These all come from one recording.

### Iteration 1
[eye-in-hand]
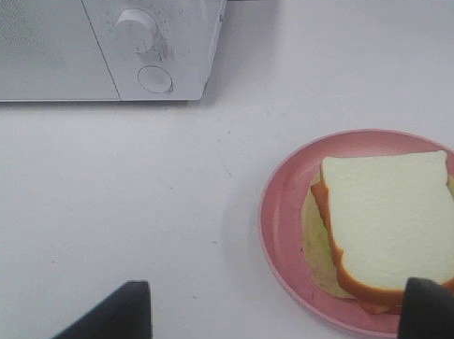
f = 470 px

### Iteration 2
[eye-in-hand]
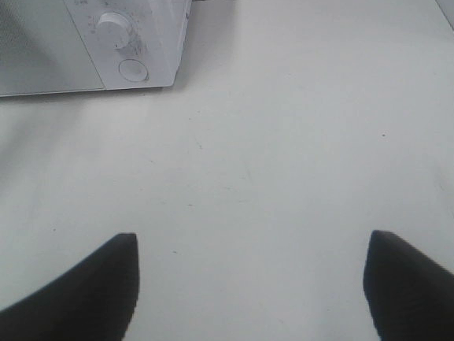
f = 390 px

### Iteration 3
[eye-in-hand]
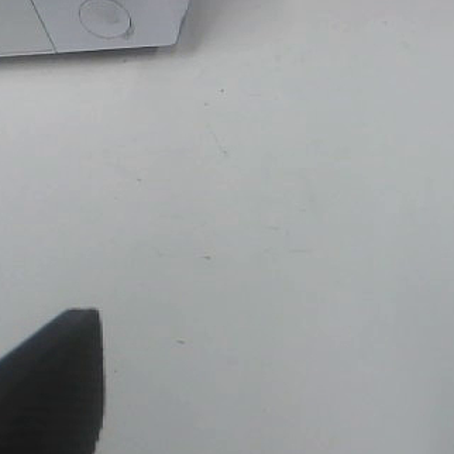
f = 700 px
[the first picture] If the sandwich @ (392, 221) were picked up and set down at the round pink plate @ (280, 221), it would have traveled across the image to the left.
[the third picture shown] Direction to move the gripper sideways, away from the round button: right.
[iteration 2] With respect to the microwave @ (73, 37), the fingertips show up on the right side of the frame.
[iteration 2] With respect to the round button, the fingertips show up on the right side of the frame.
